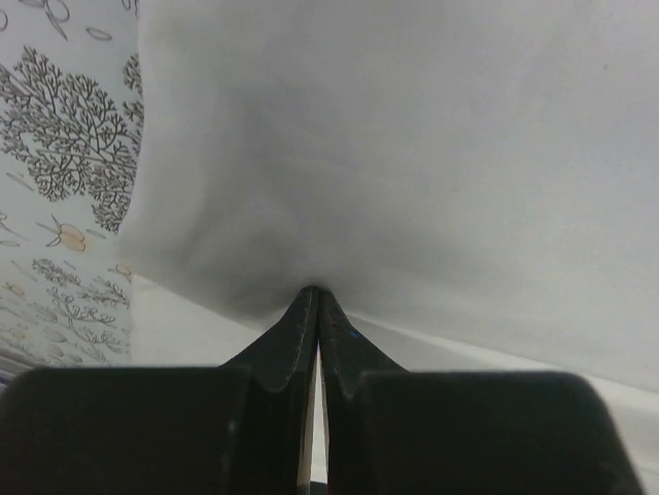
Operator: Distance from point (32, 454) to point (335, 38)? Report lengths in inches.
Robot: Approx. 3.4 in
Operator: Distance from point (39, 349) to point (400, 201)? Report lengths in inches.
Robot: Approx. 9.8 in
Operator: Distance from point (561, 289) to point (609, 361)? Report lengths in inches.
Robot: Approx. 1.6 in
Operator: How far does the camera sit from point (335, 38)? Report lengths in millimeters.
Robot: Approx. 87 mm
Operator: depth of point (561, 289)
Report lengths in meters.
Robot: Approx. 0.119 m
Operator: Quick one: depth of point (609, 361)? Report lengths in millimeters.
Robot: Approx. 135 mm
